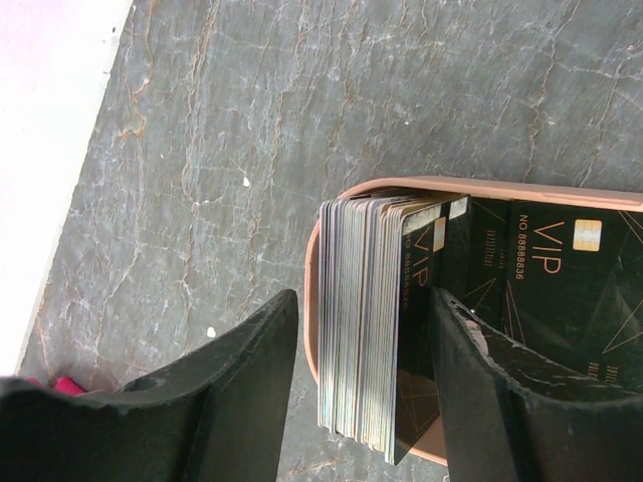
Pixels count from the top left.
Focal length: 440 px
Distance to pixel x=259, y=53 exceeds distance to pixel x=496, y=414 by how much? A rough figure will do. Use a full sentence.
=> Along the optical axis, pixel x=259, y=53 is offset behind pixel x=496, y=414 by 153 millimetres.
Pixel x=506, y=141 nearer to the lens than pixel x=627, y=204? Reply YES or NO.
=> NO
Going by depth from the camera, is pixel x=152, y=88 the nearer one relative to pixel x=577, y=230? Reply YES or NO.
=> NO
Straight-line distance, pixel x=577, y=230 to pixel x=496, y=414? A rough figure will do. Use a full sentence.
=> A straight line from pixel x=577, y=230 to pixel x=496, y=414 would be 106 millimetres long.
